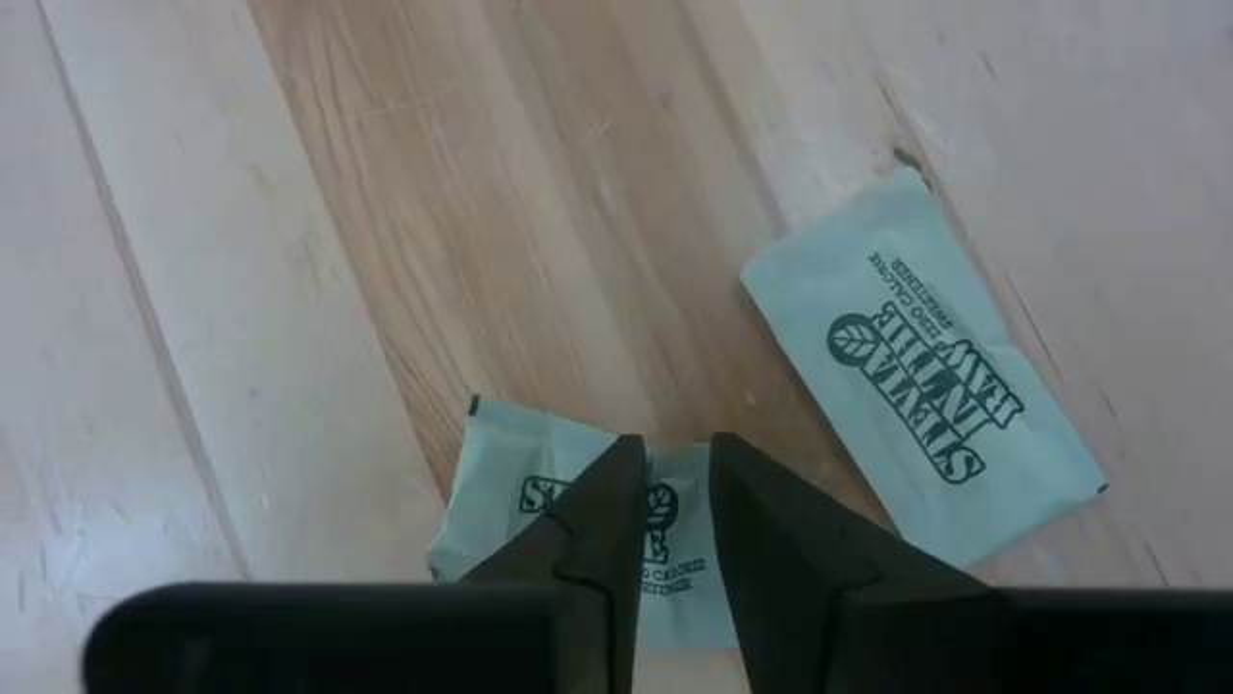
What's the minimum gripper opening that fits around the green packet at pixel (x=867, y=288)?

3.1 centimetres

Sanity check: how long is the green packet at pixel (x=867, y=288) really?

5.9 centimetres

